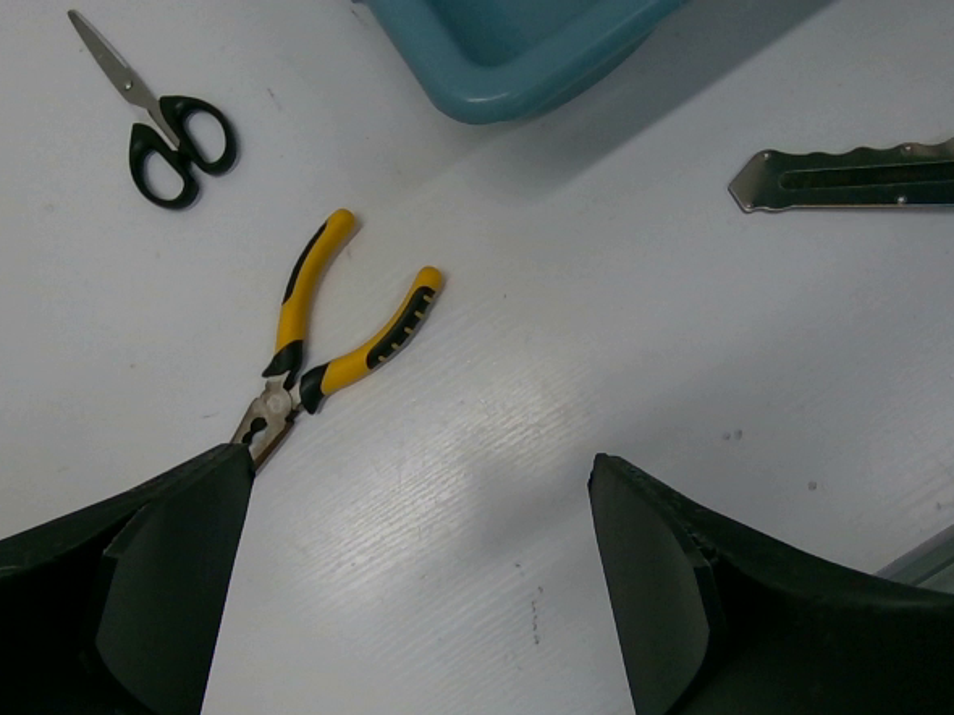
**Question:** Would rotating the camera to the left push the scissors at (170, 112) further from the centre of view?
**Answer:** No

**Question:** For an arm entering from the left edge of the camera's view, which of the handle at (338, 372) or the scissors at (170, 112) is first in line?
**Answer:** The scissors

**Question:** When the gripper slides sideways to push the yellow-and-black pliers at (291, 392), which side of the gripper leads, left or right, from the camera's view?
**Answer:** Left

